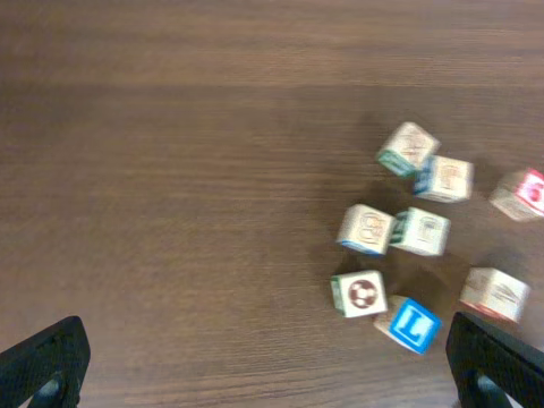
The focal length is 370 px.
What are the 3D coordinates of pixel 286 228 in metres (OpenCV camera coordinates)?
(0.012, 0.020, 0.309)

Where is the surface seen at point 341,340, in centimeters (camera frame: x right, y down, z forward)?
(5.6, 11.0, 29.5)

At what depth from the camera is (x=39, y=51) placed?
322 millimetres

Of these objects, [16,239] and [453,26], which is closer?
[16,239]

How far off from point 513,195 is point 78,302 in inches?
14.13

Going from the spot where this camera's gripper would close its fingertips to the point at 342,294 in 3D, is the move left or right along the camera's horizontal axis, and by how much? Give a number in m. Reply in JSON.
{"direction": "right", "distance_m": 0.054}

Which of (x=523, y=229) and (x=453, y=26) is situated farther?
(x=453, y=26)

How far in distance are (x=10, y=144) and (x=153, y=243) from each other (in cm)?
14.8

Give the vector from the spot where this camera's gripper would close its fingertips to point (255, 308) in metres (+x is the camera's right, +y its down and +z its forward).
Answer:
(-0.012, 0.050, 0.200)

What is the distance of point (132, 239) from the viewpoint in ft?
0.979

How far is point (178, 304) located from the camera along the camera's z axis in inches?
11.50

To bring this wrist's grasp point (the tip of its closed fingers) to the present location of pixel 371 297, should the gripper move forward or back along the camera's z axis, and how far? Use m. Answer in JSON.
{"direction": "forward", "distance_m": 0.178}

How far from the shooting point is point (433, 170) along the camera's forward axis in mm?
293

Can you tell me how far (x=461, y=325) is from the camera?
0.091 metres

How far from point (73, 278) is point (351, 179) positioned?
0.243m

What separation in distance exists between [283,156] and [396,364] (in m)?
0.194

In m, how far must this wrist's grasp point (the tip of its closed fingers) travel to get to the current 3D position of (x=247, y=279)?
0.207

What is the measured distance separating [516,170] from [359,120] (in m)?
0.150

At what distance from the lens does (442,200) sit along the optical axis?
1.030 feet

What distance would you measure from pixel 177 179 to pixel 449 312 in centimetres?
25.3

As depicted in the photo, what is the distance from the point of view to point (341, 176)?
12.61 inches

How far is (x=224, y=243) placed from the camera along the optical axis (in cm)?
30.3

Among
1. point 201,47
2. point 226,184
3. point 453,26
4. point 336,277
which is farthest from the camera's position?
point 453,26

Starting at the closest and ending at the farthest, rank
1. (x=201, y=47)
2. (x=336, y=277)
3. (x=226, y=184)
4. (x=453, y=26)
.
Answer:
(x=336, y=277)
(x=226, y=184)
(x=201, y=47)
(x=453, y=26)

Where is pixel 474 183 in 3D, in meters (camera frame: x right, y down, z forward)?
(0.181, -0.019, 0.327)

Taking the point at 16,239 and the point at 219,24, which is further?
the point at 219,24

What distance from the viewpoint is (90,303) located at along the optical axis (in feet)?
0.943
